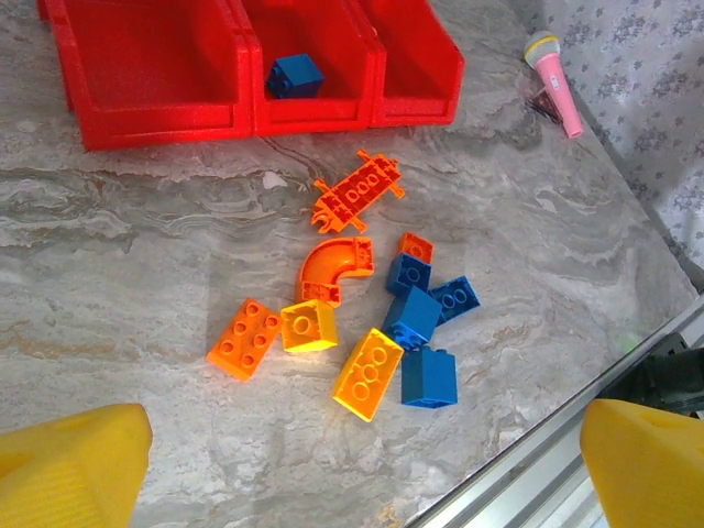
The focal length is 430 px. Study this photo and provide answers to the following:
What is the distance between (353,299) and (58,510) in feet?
0.987

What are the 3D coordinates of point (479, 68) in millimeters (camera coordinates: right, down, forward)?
(176, -284, 621)

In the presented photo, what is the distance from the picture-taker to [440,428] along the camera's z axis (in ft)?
1.155

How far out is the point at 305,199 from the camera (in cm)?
38.6

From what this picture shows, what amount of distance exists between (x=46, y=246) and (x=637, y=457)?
32.6 cm

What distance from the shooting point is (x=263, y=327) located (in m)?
0.300

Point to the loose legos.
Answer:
[410,318]

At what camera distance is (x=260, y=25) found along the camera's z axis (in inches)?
17.51

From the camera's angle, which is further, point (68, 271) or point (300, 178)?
point (300, 178)

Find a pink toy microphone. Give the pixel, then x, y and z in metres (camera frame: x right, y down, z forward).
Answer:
(552, 80), at (0.300, -0.282, 0.656)

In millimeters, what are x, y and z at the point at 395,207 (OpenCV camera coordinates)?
(38, -57, 431)

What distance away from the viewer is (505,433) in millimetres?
378

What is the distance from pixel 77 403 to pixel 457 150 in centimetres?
44.6

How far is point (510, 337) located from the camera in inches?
16.89

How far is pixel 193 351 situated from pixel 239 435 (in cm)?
6.4

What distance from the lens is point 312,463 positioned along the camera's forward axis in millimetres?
297

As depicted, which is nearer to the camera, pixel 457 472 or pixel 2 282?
pixel 2 282

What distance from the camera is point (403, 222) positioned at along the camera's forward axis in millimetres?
427

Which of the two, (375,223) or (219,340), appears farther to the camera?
(375,223)
